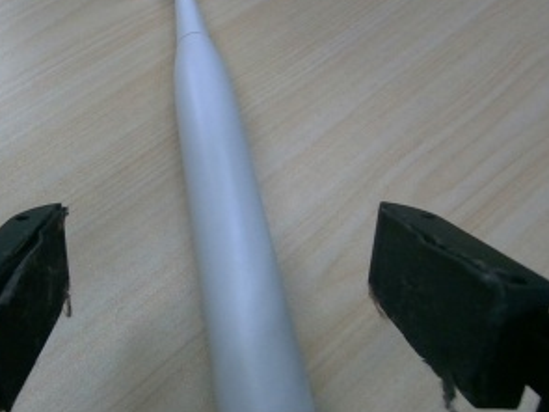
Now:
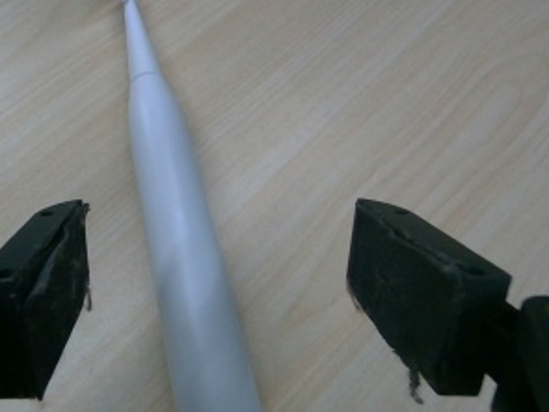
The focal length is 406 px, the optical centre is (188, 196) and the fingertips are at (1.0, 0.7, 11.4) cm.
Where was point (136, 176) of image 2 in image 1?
[179, 136]
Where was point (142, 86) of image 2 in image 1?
[190, 46]
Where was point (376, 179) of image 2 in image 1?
[423, 150]
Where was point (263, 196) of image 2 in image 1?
[305, 158]
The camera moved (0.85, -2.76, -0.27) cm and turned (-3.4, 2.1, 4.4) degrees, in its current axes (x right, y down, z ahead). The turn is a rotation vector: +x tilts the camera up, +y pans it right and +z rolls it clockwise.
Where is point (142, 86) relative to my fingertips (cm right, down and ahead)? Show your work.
Same point in image 1: (190, 46)
Lens distortion: small
Without the rotation = (190, 46) rotated by (3.4, -2.1, -4.4) degrees = (162, 19)
Disparity in y = 19 - 86 = -67 px
Pixels from centre = 19 - 196 = -177 px
Depth = (focal length * move down - pixels from centre * move ahead) / disparity = (406 * (-2.76) - (-177) * (-0.27)) / (-67) = (-1120.56 - 47.79) / (-67) = -1168.35 / (-67) = 17.4 cm
Right of the camera = (x - centre x) * depth / focal length = (142 - 188) * 17.4 / 406 = -2.0 cm
Down from the camera = (y - centre y) * depth / focal length = (86 - 196) * 17.4 / 406 = -4.7 cm
From the fingertips = (right, down, depth) - fingertips = (-2.0, -4.7, 17.4) - (1.0, 0.7, 11.4) = (-3.0, -5.4, 6.0) cm
Would closing now pinch that exact spot? no
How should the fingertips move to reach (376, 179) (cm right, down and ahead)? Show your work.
Same point in image 1: (423, 150)
Lens distortion: small
Without the rotation = (423, 150) rotated by (3.4, -2.1, -4.4) degrees = (401, 109)
Disparity in y = 109 - 179 = -70 px
Pixels from centre = 109 - 196 = -87 px
Depth = (focal length * move down - pixels from centre * move ahead) / disparity = (406 * (-2.76) - (-87) * (-0.27)) / (-70) = (-1120.56 - 23.49) / (-70) = -1144.05 / (-70) = 16.3 cm
Right of the camera = (x - centre x) * depth / focal length = (376 - 188) * 16.3 / 406 = 7.5 cm
Down from the camera = (y - centre y) * depth / focal length = (179 - 196) * 16.3 / 406 = -0.7 cm
From the fingertips = (right, down, depth) - fingertips = (7.5, -0.7, 16.3) - (1.0, 0.7, 11.4) = (6.5, -1.4, 4.9) cm
Would closing now pinch that exact spot? no
